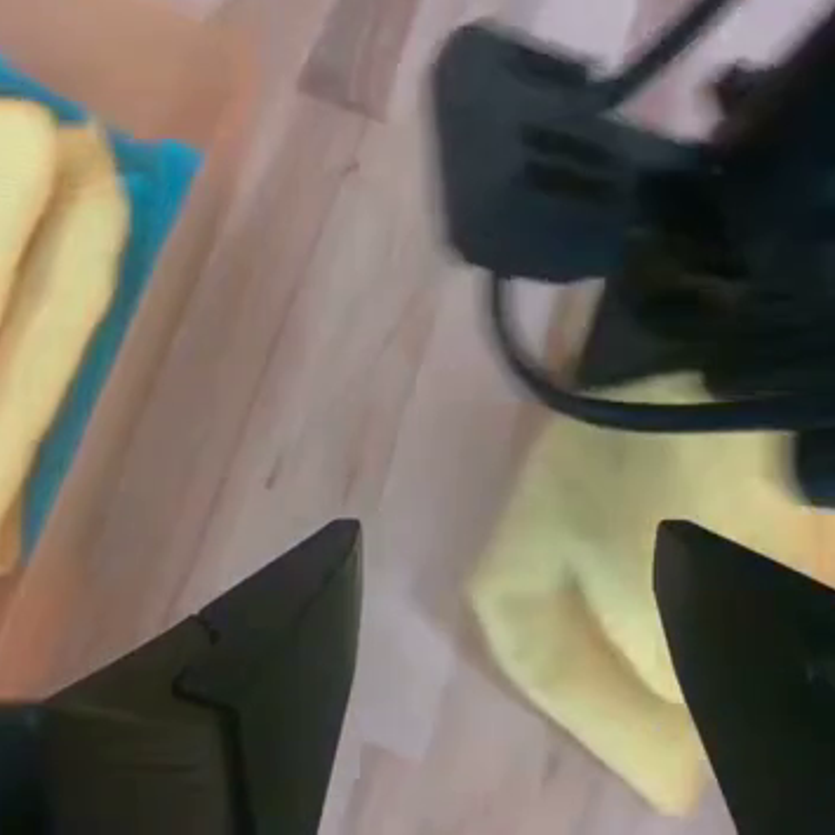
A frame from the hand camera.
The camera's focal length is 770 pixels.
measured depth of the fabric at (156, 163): 257 mm
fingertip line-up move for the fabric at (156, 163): 106 mm to the left, then 45 mm up
